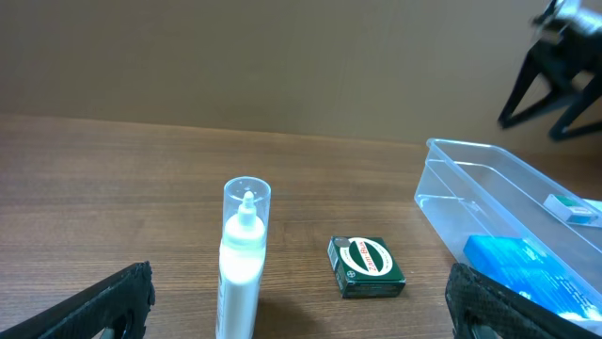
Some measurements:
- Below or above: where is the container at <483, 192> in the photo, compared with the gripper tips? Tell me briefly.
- The container at <483, 192> appears above the gripper tips in the photo.
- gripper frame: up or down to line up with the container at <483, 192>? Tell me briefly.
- It's down.
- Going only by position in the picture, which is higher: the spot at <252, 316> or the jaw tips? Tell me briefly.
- The jaw tips are higher in the picture.
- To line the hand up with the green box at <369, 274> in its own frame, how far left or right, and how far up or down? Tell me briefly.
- Move 6.7 centimetres right and 15.2 centimetres down.
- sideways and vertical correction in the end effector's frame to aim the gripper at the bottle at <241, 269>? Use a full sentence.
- It's 3.5 centimetres left and 5.9 centimetres down in the gripper's frame.
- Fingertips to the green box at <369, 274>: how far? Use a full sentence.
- The straight-line distance between the gripper tips and the green box at <369, 274> is 22.7 centimetres.
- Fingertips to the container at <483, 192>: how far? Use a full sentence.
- The straight-line distance between the gripper tips and the container at <483, 192> is 30.8 centimetres.
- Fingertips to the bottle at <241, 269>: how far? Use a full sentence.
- The straight-line distance between the gripper tips and the bottle at <241, 269> is 9.5 centimetres.
